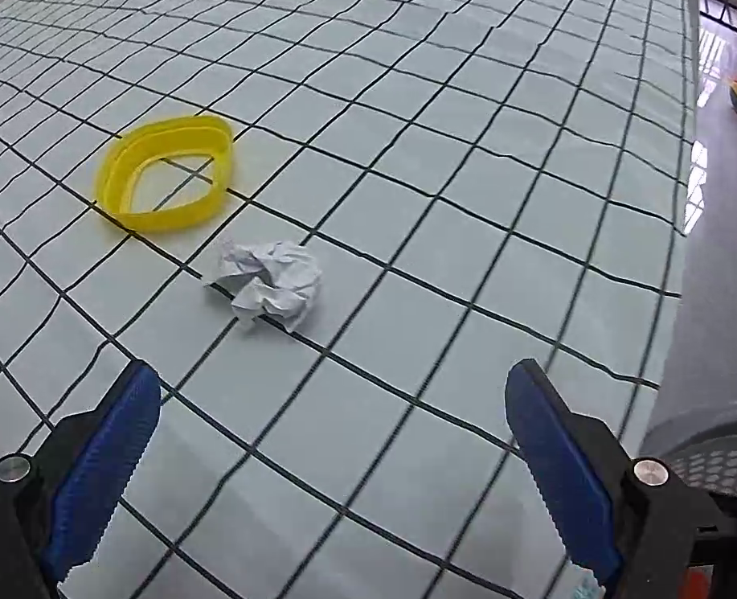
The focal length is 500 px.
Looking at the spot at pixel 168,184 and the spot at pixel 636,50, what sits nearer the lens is the spot at pixel 168,184.
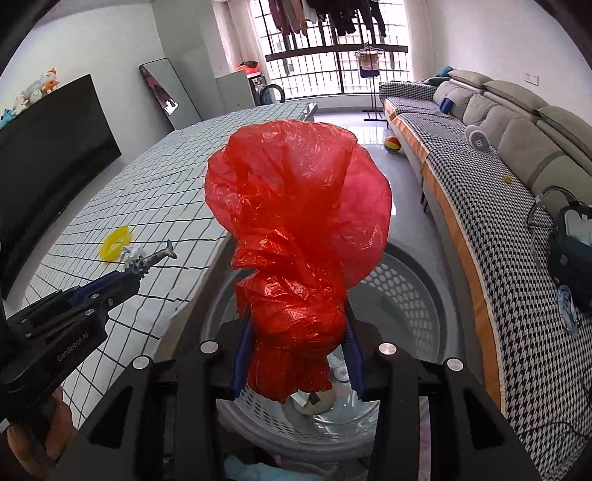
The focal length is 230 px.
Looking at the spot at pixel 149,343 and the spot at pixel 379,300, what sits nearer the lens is the spot at pixel 149,343.
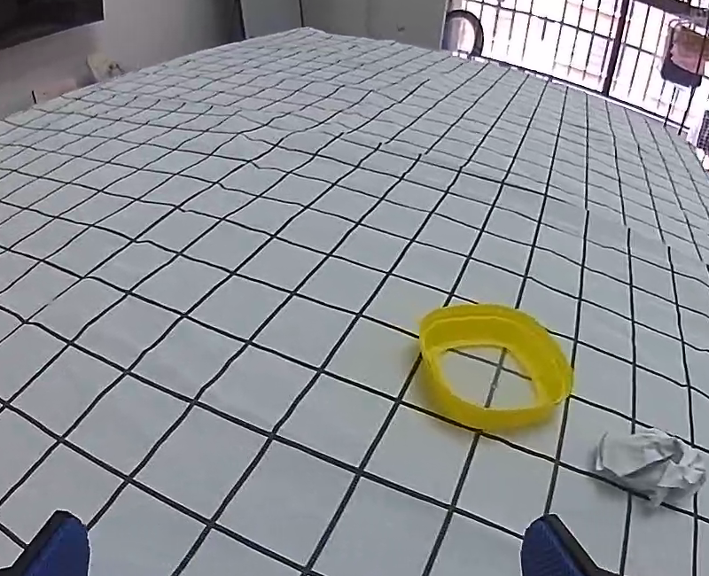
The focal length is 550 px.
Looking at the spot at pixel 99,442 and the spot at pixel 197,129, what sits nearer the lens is the spot at pixel 99,442.
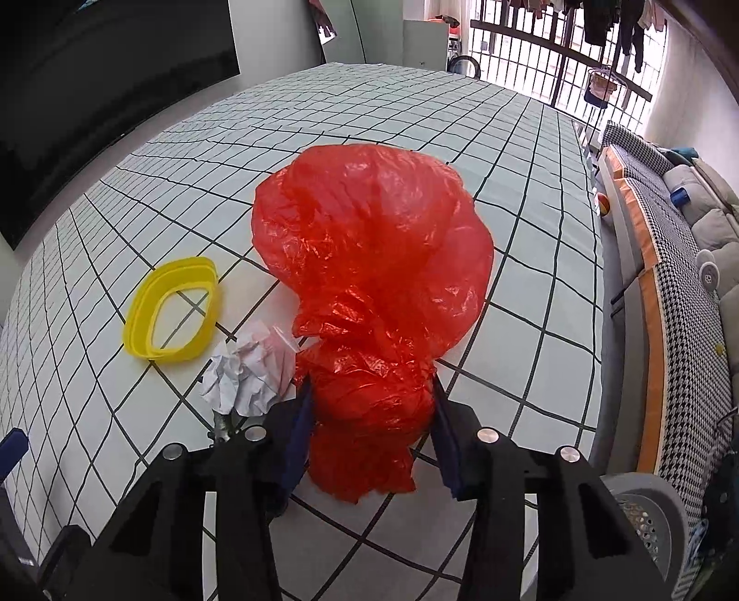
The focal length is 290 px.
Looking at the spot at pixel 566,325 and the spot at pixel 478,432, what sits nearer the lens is the spot at pixel 478,432.
